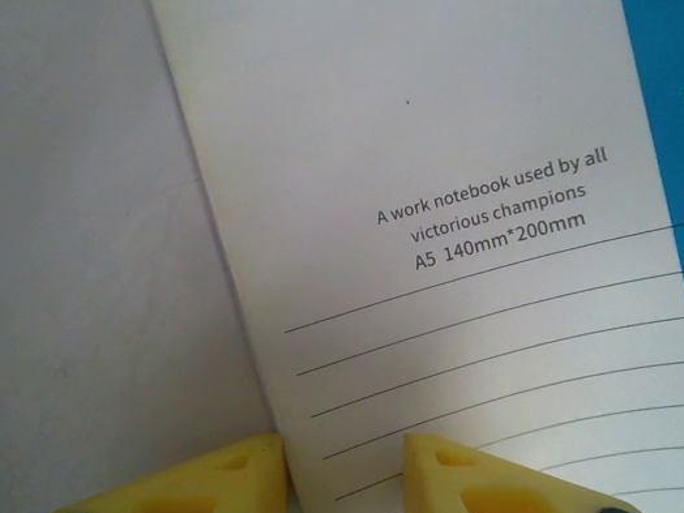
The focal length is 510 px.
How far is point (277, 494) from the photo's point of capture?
0.085 metres

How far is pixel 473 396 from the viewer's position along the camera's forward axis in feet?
0.309

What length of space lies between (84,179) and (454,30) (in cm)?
6.9

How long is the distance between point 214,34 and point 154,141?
0.021m

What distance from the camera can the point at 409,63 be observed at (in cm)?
9.1

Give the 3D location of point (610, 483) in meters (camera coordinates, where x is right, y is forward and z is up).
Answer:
(0.052, 0.099, -0.044)

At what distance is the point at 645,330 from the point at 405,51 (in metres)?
0.070

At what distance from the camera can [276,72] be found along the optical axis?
0.088m

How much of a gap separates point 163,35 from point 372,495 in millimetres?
88

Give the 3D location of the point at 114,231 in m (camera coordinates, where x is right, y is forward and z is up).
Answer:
(-0.038, 0.085, 0.004)

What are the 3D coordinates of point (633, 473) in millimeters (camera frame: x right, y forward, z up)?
(57, 99, -42)

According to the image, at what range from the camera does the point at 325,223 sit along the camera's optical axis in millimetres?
90

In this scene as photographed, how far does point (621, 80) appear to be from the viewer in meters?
0.097

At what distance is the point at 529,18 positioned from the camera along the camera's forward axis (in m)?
0.094

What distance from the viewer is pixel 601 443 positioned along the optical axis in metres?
0.098

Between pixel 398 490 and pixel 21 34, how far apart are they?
10.1 cm

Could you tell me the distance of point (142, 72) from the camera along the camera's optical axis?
0.278 ft
